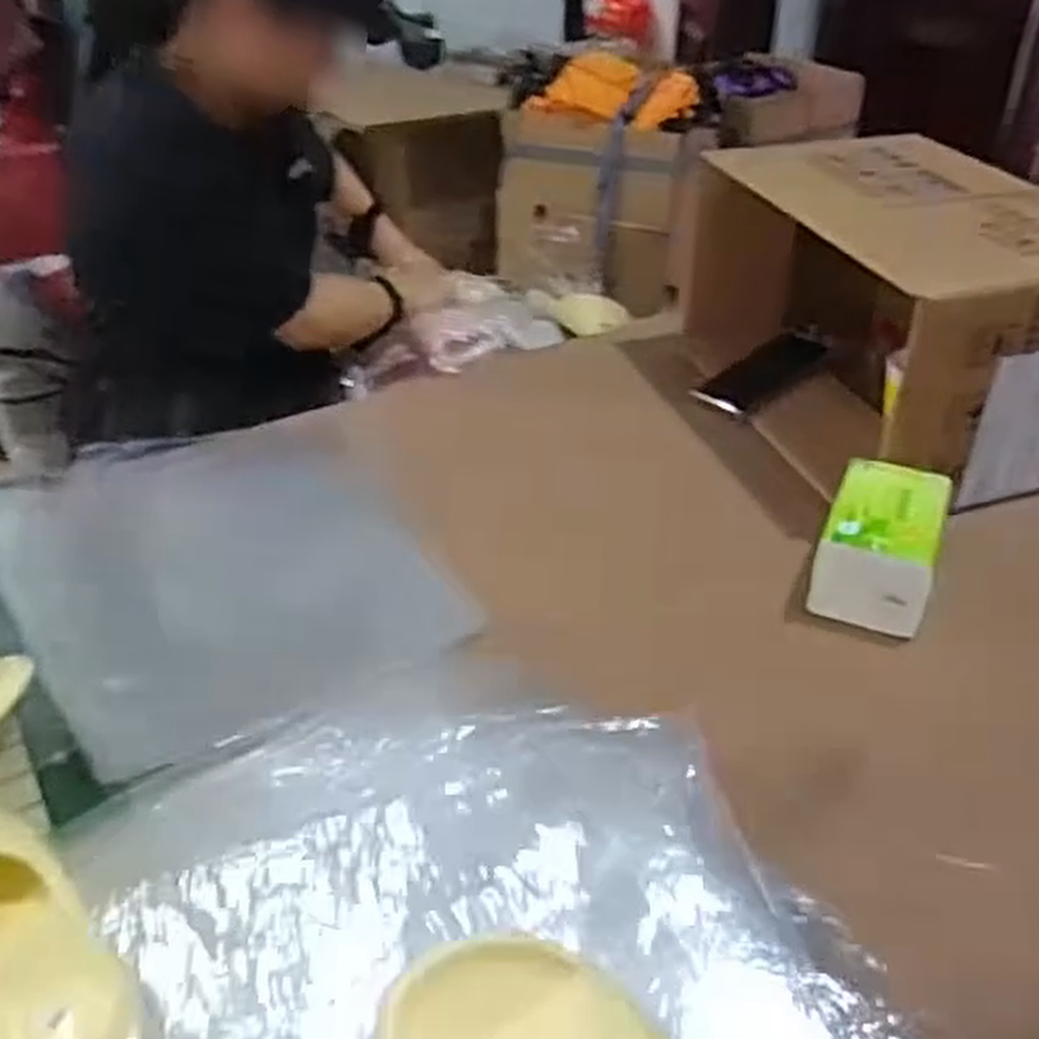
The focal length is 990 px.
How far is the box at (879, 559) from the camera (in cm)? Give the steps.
Edges: (902, 465), (856, 627)
Real size ≈ 14.4 cm
Size in pixels = √((902 − 856)² + (627 − 465)²) = 168 px
Depth = focal length × real size ÷ size in pixels = 990 × 14.4 ÷ 168 = 84.9 cm
